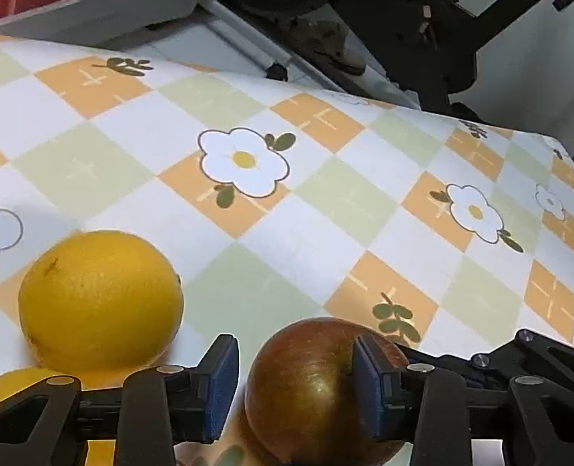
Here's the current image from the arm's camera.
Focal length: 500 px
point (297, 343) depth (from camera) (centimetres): 17
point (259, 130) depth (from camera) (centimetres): 32
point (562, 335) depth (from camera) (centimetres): 32
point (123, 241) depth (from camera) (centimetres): 17
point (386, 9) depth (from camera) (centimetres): 109
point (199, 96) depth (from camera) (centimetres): 32
